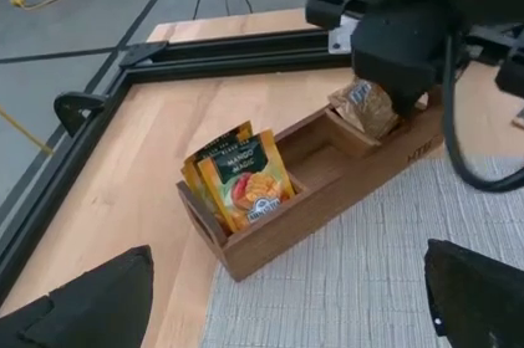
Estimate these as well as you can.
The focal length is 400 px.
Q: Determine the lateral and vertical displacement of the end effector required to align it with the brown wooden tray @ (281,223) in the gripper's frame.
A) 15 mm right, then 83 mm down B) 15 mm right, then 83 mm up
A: A) 15 mm right, then 83 mm down
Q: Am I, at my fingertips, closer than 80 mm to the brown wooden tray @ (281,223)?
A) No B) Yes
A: A) No
